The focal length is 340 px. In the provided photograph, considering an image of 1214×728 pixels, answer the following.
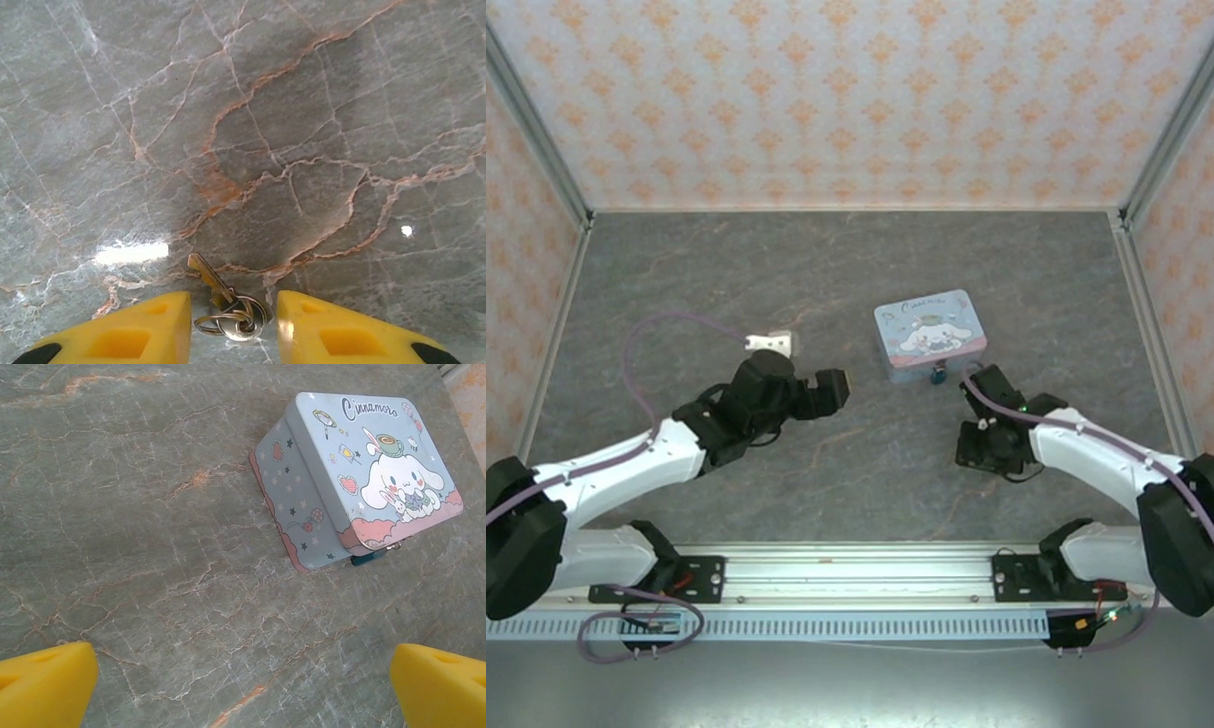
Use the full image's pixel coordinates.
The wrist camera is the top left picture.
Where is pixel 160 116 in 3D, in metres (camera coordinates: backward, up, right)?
(-0.085, 0.017, -0.021)

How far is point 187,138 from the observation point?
8.6 cm

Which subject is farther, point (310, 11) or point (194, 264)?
point (194, 264)

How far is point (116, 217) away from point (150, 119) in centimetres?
3.0

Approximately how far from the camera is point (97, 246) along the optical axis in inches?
3.87

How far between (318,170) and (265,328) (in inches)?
1.92

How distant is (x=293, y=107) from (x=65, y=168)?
64 millimetres

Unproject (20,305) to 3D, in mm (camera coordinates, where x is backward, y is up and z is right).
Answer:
(-109, -41, -73)

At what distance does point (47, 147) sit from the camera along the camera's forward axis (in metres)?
0.092

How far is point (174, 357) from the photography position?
0.072 metres

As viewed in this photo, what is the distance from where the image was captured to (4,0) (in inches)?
3.22

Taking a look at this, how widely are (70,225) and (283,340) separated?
67 mm

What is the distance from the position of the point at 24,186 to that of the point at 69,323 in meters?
0.047

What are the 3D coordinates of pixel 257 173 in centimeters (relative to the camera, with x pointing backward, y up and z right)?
(-8.6, 0.2, 0.4)

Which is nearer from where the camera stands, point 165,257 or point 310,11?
point 310,11

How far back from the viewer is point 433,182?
8.0 centimetres

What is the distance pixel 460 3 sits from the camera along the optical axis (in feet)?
0.228

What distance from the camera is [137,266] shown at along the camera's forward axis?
99 mm

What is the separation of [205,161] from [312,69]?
0.110 feet

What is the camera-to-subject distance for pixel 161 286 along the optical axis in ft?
0.326

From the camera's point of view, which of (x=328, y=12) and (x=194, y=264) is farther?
(x=194, y=264)
